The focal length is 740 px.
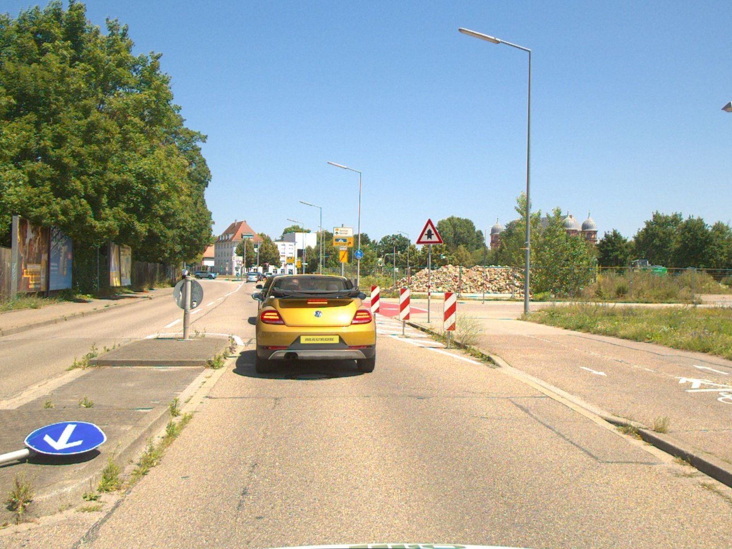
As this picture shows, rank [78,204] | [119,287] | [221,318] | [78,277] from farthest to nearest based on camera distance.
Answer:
[119,287] > [78,277] > [78,204] > [221,318]

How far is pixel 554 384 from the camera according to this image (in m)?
10.2

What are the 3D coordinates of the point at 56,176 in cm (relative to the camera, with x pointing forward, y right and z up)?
(2983, -1250, 375)

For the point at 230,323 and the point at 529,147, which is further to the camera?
the point at 529,147

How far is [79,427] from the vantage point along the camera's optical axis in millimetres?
5868

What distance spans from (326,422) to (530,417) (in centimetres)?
216

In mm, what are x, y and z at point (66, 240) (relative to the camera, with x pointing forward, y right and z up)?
(32097, -13000, 1405)

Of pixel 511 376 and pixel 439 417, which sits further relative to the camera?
pixel 511 376

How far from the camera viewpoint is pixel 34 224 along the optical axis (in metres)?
27.1

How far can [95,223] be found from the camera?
2986 centimetres

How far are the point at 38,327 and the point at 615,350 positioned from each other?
47.9 feet

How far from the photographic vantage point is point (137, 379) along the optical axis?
10.5 meters

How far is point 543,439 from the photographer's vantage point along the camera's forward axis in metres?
6.78

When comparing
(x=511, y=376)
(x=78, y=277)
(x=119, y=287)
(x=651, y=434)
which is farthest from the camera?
(x=119, y=287)

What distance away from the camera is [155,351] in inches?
507

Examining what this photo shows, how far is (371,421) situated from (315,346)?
8.53 feet

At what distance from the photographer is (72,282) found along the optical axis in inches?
1304

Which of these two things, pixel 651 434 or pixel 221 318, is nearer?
pixel 651 434

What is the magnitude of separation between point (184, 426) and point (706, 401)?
577 cm

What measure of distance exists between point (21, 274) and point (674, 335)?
21.8 meters

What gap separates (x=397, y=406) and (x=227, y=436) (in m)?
2.21

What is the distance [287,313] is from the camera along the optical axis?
1017cm

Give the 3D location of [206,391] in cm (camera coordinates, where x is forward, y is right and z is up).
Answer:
(940, -203, -142)
